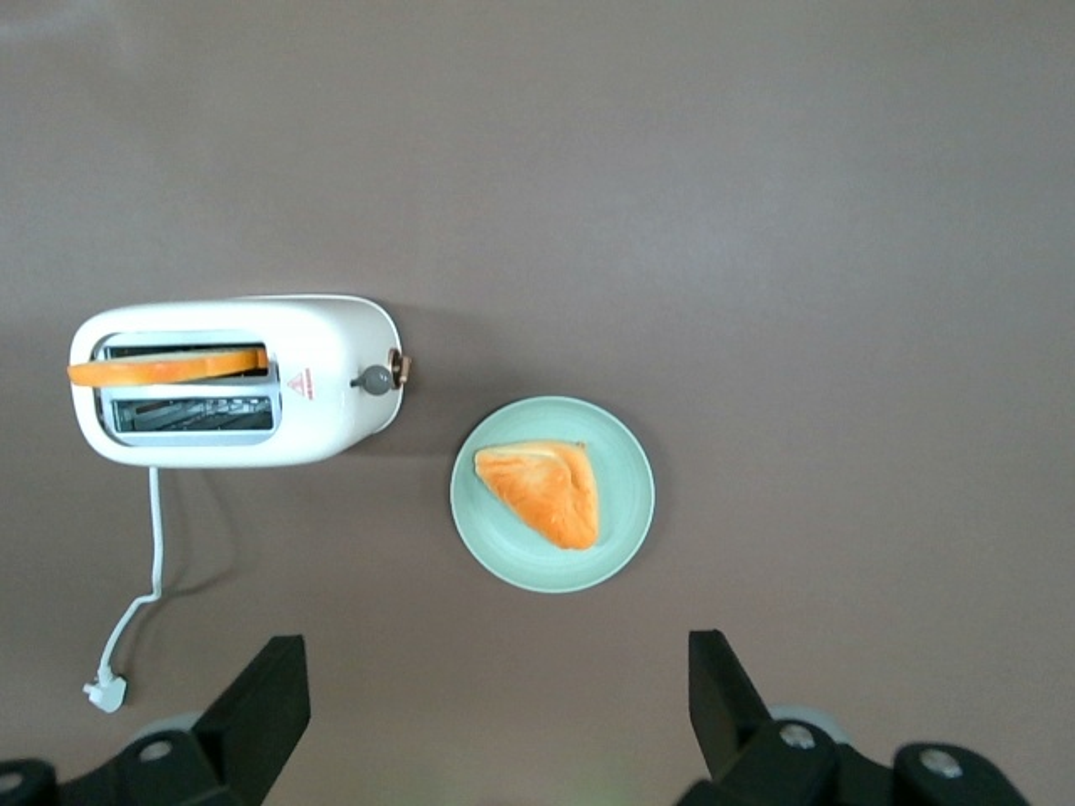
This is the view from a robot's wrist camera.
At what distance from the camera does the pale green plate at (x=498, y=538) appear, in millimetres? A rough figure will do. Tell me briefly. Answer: 658 millimeters.
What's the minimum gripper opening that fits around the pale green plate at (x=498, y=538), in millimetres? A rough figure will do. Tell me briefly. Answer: Roughly 201 millimeters.
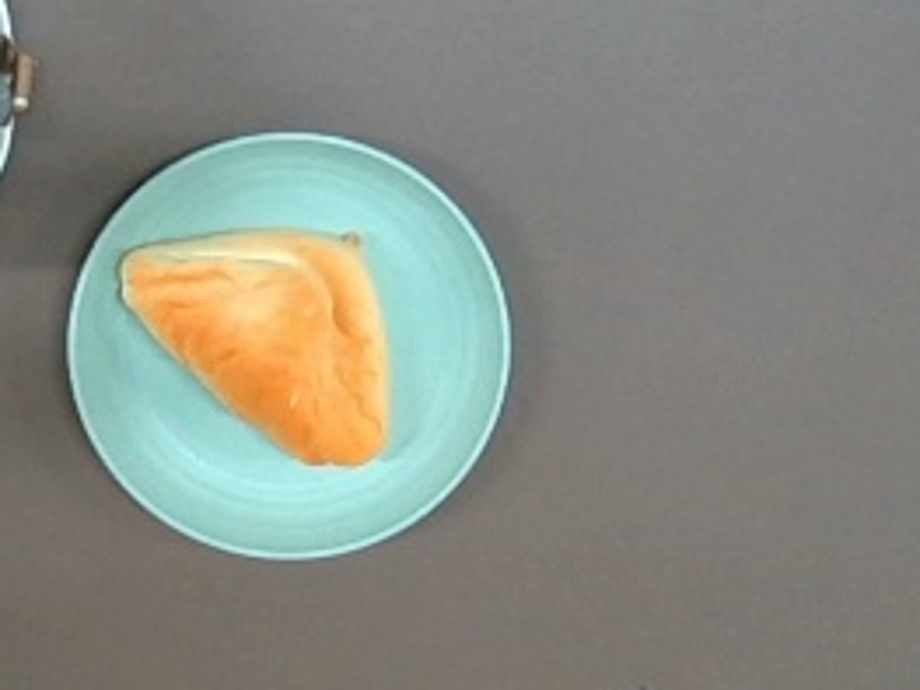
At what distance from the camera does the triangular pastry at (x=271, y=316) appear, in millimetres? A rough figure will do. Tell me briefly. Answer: 583 millimeters.
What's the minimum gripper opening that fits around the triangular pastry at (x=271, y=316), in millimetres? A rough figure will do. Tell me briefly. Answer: Roughly 99 millimeters.
